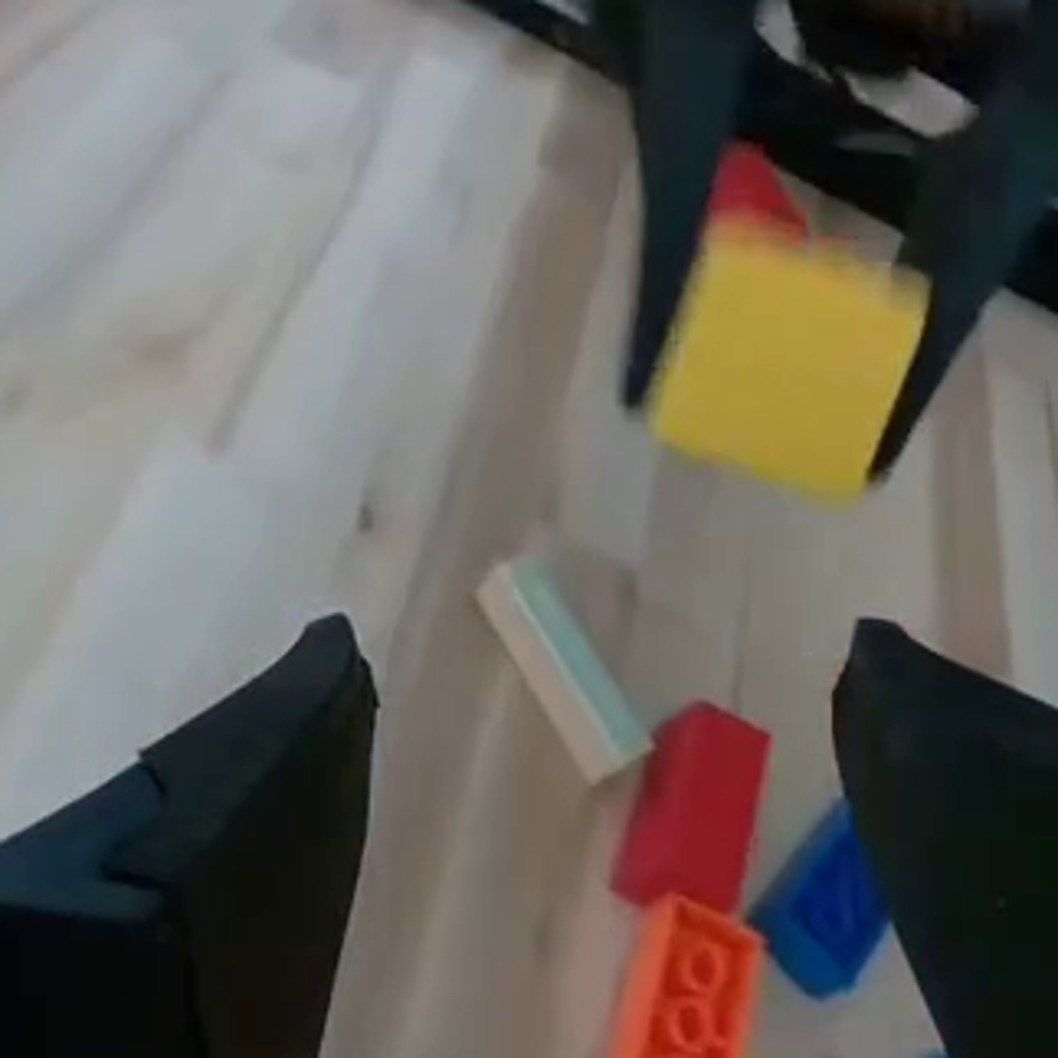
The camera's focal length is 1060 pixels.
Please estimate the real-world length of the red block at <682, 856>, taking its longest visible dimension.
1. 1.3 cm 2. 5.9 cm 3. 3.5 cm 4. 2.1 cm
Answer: 2. 5.9 cm
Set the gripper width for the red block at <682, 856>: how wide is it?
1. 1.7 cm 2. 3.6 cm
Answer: 2. 3.6 cm
